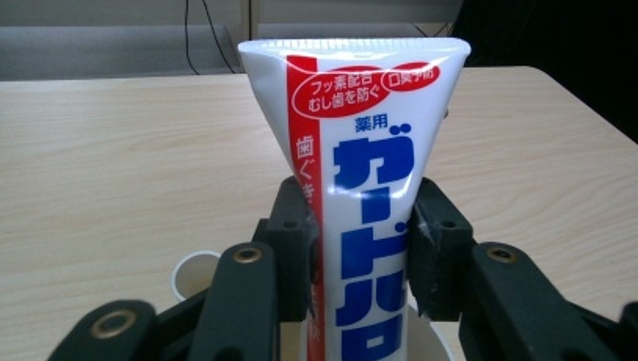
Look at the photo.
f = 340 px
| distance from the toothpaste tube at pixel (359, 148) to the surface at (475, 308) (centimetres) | 4 |
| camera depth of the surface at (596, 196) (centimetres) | 34 |
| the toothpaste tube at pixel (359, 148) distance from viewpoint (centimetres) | 7 |
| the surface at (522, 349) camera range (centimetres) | 5 |
